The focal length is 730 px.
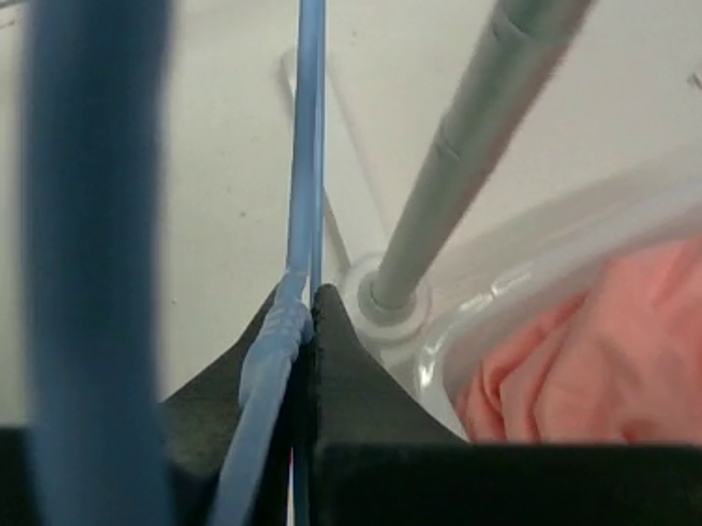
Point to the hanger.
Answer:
(90,228)

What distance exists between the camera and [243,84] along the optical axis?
50.8 centimetres

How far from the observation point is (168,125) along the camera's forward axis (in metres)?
0.489

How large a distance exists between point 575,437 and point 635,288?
76mm

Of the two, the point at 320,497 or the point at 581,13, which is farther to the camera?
the point at 581,13

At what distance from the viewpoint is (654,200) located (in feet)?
1.307

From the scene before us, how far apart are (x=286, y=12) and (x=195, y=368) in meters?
0.268

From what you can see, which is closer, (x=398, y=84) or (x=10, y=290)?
(x=10, y=290)

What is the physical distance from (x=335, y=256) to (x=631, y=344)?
0.197m

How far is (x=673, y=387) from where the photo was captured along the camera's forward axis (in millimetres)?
344

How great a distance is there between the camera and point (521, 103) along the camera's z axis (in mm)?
195

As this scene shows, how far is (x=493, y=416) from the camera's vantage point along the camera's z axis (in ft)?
1.279

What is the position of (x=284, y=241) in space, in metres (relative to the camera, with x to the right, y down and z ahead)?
(-0.044, -0.015, 0.478)

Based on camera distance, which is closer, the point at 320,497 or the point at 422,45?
the point at 320,497

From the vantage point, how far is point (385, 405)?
0.093 m

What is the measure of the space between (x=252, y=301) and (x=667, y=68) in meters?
0.361

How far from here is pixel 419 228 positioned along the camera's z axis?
296mm

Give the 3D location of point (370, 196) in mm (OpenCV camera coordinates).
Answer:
(13, -44, 476)
